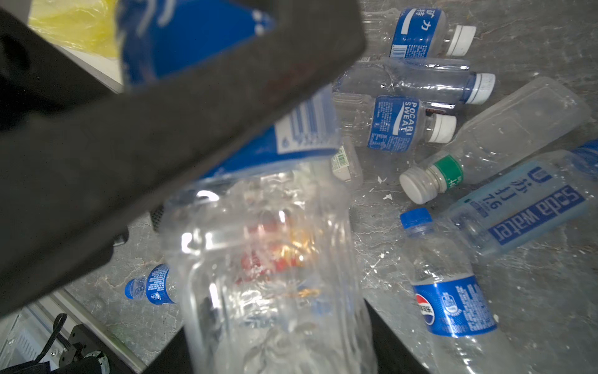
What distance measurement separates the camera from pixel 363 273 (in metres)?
0.270

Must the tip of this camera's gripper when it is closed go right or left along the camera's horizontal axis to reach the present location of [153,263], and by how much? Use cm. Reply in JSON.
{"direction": "left", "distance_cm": 24.2}

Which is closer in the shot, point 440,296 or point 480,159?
point 440,296

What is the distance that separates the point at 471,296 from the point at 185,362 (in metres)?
0.240

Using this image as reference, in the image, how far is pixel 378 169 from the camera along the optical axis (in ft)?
0.965

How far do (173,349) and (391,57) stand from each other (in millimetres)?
353

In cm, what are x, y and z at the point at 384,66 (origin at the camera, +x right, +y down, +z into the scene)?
(12.9, -14.8, 27.3)

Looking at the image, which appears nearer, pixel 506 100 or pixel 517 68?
pixel 506 100

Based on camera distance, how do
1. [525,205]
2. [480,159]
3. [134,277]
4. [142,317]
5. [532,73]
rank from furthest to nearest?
[134,277], [142,317], [532,73], [480,159], [525,205]

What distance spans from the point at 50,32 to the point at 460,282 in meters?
0.456

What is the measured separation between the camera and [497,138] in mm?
215

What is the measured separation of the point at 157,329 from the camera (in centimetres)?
34.6

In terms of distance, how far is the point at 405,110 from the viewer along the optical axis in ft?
0.787

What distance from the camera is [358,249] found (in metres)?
0.279

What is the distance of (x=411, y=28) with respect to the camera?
0.263m

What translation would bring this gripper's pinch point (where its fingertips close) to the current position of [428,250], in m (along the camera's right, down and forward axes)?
(0.148, 0.010, 0.120)

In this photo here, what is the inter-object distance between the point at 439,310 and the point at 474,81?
0.239 meters

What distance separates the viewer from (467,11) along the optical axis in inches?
12.08

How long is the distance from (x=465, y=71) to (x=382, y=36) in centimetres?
10.9

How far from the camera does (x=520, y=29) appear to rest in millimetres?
279

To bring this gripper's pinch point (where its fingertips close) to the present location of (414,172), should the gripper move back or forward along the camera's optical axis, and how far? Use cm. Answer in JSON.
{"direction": "forward", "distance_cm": 14.4}

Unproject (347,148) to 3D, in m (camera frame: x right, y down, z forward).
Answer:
(0.074, -0.044, 0.255)

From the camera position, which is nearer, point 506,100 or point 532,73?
point 506,100

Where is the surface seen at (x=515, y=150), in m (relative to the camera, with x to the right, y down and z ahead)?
(0.230, -0.035, 0.210)

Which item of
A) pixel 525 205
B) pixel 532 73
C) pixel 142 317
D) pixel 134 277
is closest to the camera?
pixel 525 205

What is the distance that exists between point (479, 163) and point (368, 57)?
18.1 cm

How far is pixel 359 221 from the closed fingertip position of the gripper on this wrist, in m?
0.217
